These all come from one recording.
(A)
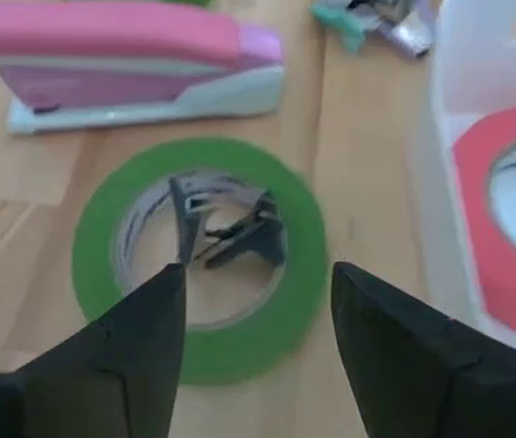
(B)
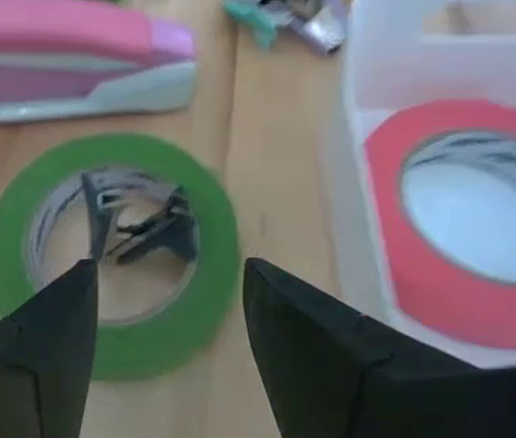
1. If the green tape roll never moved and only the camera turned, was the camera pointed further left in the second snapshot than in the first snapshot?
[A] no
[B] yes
A
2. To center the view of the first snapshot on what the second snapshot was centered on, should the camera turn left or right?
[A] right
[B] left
A
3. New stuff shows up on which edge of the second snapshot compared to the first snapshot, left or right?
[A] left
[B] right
B
